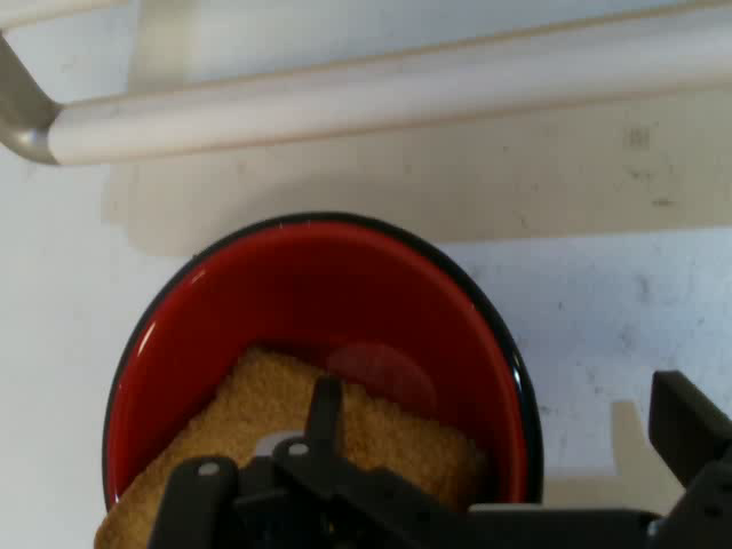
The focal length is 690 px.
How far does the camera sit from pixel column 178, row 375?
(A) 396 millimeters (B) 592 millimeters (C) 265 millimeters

(C) 265 millimeters

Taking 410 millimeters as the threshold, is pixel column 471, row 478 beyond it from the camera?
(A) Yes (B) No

(B) No

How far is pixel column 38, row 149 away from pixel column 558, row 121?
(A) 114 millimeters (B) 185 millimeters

(B) 185 millimeters

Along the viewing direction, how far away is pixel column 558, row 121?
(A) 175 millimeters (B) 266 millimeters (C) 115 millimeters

(B) 266 millimeters

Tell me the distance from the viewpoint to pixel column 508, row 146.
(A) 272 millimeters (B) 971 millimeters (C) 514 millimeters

(A) 272 millimeters

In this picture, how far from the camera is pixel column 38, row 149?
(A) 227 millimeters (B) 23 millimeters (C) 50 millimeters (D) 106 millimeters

(A) 227 millimeters

